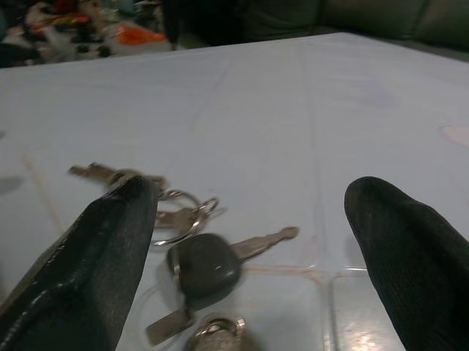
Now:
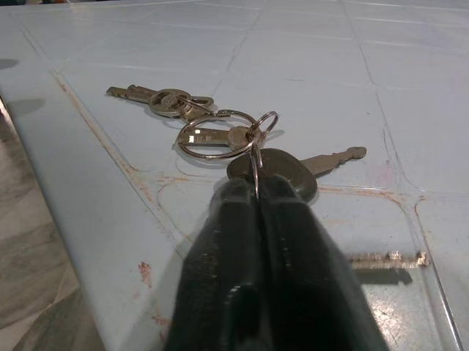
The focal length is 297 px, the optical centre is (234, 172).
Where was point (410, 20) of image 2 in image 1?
[365, 74]
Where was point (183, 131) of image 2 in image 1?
hidden
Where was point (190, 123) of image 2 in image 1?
hidden
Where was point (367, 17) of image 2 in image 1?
[326, 71]
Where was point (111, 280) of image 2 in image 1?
out of view
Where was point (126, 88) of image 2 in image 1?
[88, 164]
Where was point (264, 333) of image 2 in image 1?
out of view
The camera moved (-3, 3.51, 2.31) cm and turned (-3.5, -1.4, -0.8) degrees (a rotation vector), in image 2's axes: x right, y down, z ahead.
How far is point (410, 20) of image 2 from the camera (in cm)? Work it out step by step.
In image 1: (365, 74)
Lens distortion: small
With the camera's turn undone = (365, 74) rotated by (3.5, 1.4, 0.8) degrees = (378, 54)
Shift in y = 54 − 20 = 34 px
Pixels from centre = 54 − 172 = -118 px
Depth = (focal length × move down − pixels from centre × move ahead) ÷ shift = (297 × 3.51 − (-118) × 2.31) ÷ 34 = (1042.47 − (-272.58)) ÷ 34 = 1315.05 ÷ 34 = 38.7 cm
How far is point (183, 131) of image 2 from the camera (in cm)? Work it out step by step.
In image 1: hidden, so can't triangulate
Depth by eye ≈ 15.1 cm
